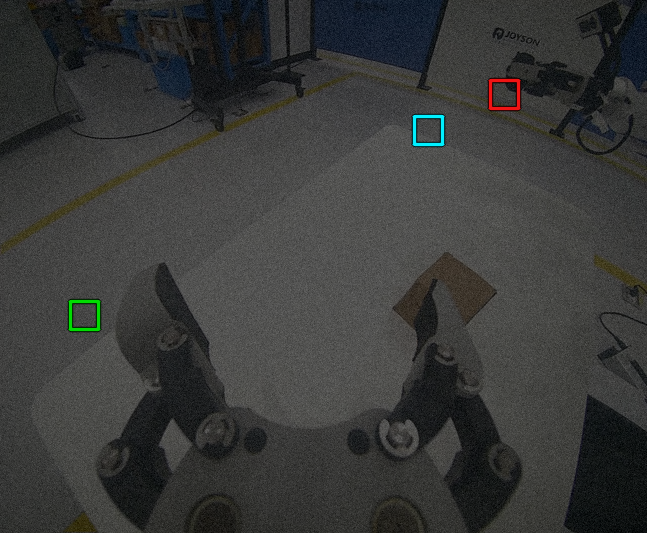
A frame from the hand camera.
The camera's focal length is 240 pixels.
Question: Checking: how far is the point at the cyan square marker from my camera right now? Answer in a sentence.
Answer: The distance between the lens and the point at the cyan square marker is 6.6 ft.

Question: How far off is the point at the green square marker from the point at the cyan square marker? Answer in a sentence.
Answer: The distance of the point at the cyan square marker from the point at the green square marker is about 8.7 ft.

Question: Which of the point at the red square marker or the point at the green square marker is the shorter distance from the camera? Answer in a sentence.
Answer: Of the point at the red square marker and the point at the green square marker, the camera is closer to the point at the green square marker.

